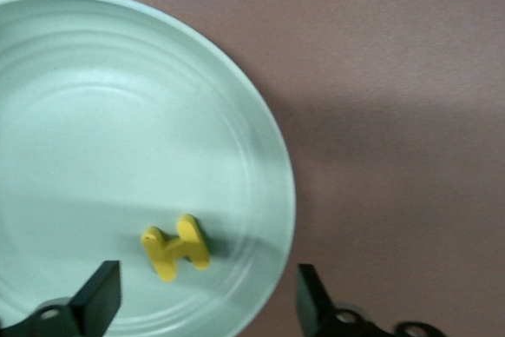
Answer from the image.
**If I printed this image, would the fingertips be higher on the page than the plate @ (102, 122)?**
no

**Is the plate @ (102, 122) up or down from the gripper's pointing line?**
up

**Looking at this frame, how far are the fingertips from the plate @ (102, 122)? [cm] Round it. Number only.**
10

